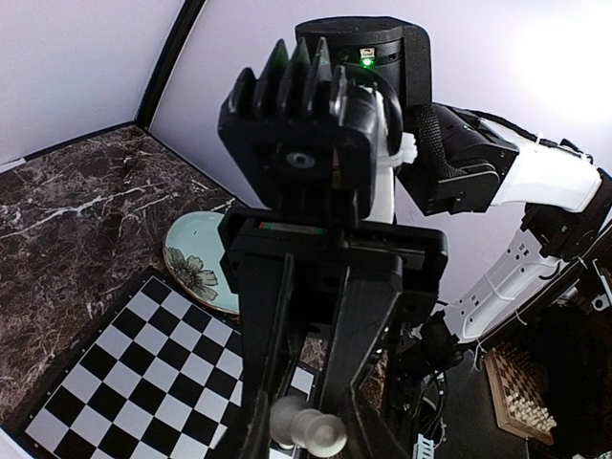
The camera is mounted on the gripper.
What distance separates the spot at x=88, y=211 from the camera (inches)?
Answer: 16.7 in
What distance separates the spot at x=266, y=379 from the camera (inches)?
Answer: 4.2 in
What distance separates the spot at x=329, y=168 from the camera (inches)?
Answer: 3.0 in
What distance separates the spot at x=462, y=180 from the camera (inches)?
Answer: 7.2 in
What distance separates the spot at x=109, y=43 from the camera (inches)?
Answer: 18.0 in
